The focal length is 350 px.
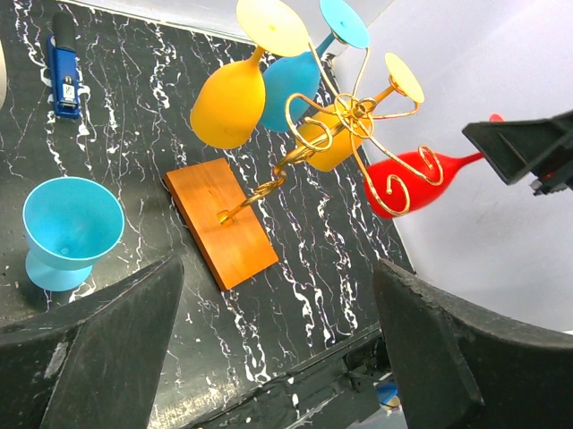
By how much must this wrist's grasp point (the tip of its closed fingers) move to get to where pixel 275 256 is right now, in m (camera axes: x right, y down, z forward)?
(-0.007, 0.050, 0.471)

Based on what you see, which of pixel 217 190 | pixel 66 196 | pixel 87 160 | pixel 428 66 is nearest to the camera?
pixel 66 196

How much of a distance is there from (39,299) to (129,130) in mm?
287

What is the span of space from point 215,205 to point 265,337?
0.766 ft

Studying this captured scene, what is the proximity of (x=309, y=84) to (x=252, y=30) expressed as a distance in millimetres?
142

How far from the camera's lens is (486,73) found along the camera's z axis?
0.744 meters

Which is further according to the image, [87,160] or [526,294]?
[526,294]

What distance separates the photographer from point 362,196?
0.868m

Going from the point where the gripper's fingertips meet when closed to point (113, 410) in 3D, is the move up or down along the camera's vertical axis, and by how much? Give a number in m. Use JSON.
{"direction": "down", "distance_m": 0.031}

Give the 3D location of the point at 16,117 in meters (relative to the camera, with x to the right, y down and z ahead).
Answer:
(-0.363, -0.137, 0.477)

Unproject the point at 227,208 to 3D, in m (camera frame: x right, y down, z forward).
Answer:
(-0.089, -0.014, 0.598)

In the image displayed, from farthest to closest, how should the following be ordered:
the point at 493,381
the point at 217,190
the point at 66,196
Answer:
the point at 217,190 > the point at 66,196 > the point at 493,381

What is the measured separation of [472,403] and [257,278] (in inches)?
21.49

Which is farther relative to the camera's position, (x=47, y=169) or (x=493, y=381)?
(x=47, y=169)

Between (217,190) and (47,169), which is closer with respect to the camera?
(47,169)

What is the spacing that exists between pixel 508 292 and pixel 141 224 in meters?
0.759

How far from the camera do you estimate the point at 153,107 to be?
2.004 feet

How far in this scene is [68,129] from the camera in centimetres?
51.2

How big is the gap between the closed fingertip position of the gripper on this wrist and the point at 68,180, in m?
0.278

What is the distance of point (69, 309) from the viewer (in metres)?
0.087

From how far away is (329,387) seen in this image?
2.005 ft

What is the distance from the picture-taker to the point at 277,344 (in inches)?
22.99

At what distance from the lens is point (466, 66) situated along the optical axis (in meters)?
0.775

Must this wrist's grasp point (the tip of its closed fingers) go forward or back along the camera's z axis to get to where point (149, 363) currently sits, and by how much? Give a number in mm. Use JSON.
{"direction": "back", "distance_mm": 37}

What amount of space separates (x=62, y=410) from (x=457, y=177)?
884 mm

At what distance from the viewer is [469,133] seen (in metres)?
0.360

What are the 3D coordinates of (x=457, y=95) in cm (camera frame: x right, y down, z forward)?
(40.6, -27.8, 79.4)
